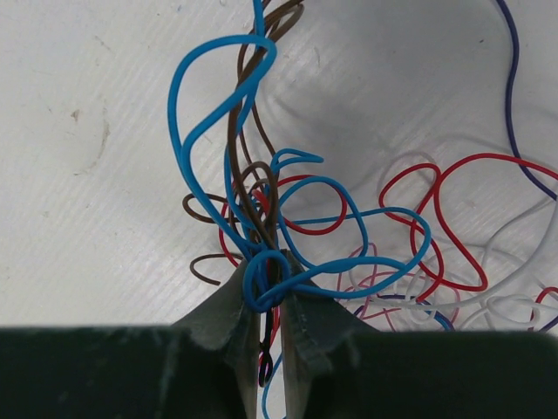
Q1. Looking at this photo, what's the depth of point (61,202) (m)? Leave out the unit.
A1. 0.195

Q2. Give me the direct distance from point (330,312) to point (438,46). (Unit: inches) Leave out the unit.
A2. 4.4

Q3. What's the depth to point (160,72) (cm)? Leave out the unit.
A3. 16.1

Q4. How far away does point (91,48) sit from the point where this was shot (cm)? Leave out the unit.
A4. 16.2

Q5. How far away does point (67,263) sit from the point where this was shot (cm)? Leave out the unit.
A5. 21.1

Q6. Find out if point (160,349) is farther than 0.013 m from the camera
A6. Yes

